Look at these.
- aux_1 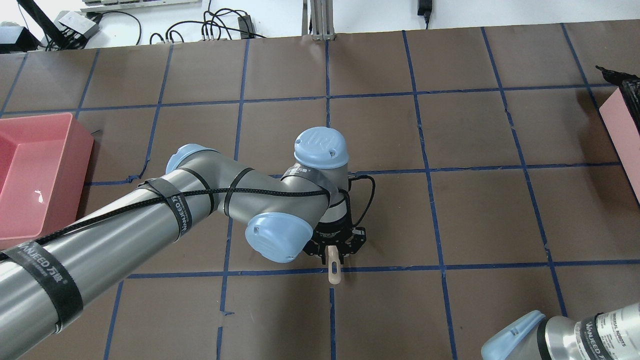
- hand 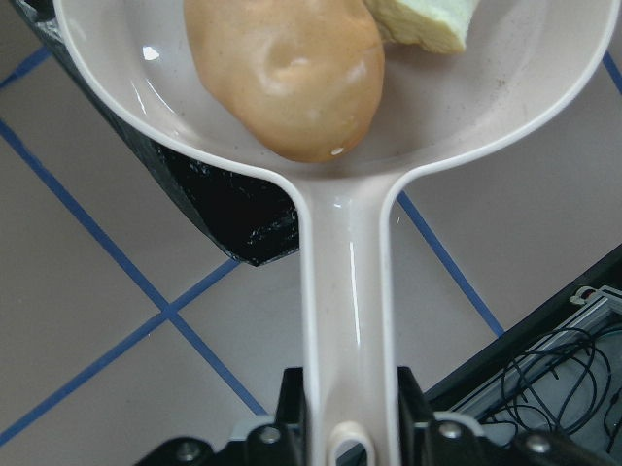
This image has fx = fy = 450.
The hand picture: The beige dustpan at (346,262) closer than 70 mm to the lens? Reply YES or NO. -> NO
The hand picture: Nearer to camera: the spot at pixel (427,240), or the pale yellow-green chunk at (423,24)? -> the pale yellow-green chunk at (423,24)
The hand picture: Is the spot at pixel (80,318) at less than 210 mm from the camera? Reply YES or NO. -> NO
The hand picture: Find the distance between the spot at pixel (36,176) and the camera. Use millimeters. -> approximately 392 mm
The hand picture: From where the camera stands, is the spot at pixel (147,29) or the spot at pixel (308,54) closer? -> the spot at pixel (308,54)
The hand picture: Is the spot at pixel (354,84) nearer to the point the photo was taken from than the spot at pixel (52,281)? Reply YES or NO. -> YES
